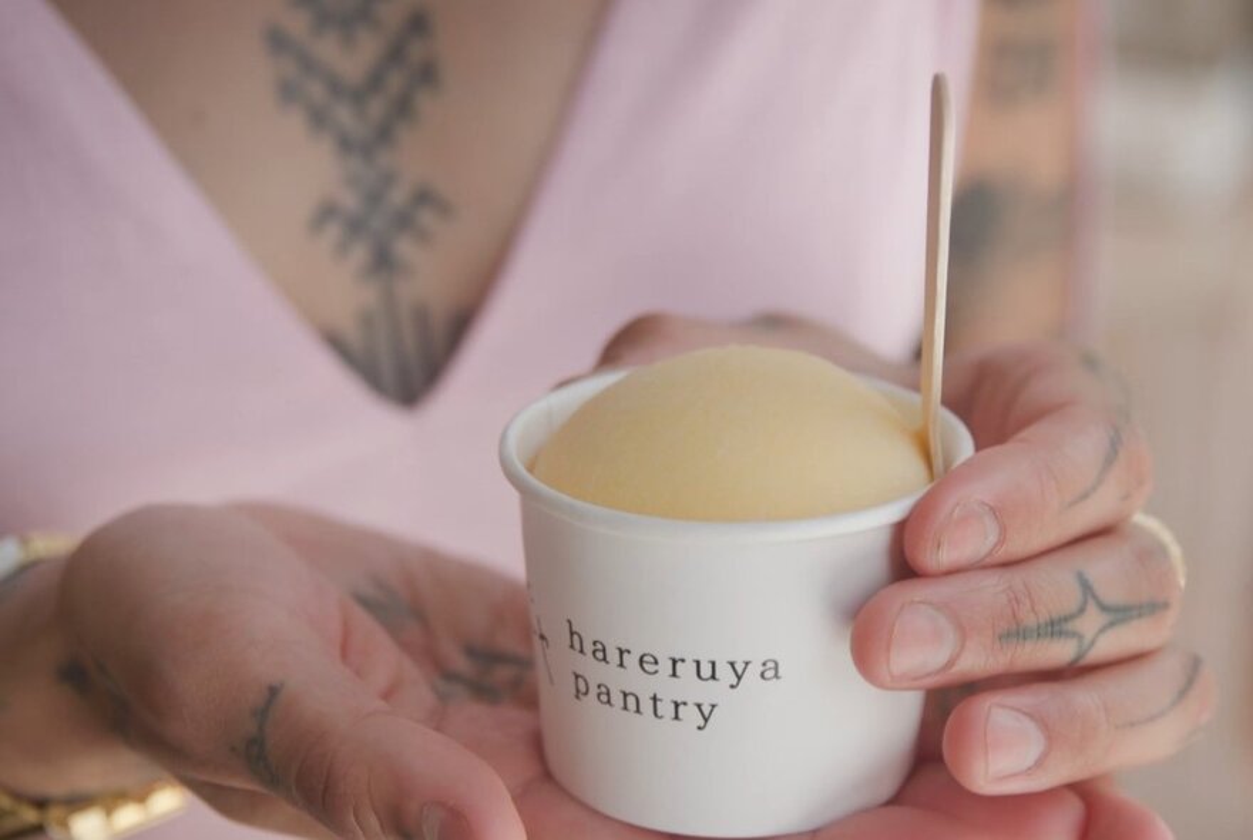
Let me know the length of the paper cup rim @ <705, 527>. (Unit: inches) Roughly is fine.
I'd say 3 in.

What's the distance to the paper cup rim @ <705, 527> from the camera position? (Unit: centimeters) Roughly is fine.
The camera is 32 cm from the paper cup rim @ <705, 527>.

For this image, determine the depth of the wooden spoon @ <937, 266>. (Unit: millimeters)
It's roughly 326 mm from the lens.

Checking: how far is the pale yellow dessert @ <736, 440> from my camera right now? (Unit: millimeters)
Maybe 329 mm.

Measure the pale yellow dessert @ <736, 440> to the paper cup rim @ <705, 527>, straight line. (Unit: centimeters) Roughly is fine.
About 2 cm, straight-line.

